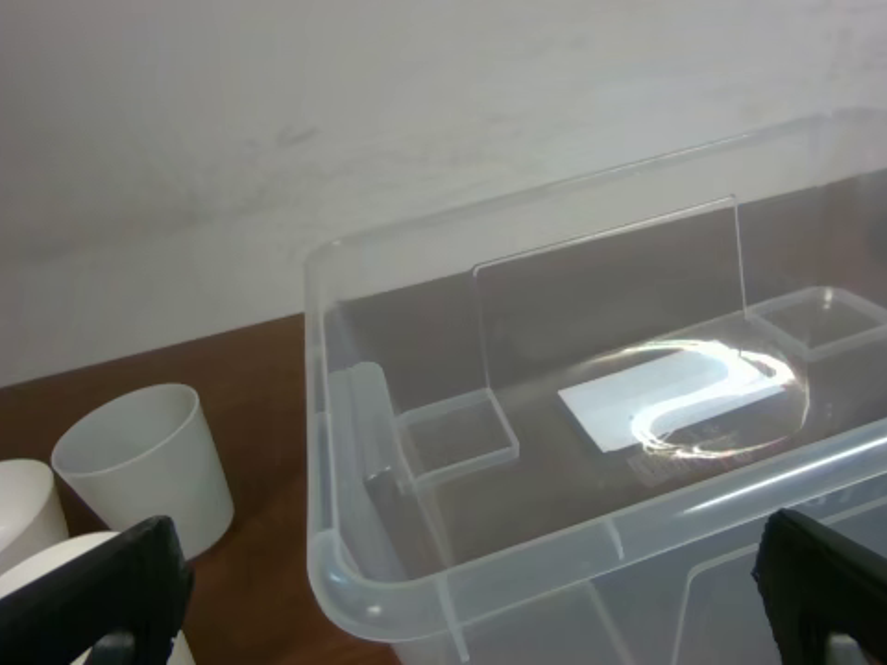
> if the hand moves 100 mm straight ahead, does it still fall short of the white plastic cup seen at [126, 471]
yes
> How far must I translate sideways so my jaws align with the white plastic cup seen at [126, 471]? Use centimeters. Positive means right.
-17.3
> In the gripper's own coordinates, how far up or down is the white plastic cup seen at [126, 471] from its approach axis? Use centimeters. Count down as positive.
11.7
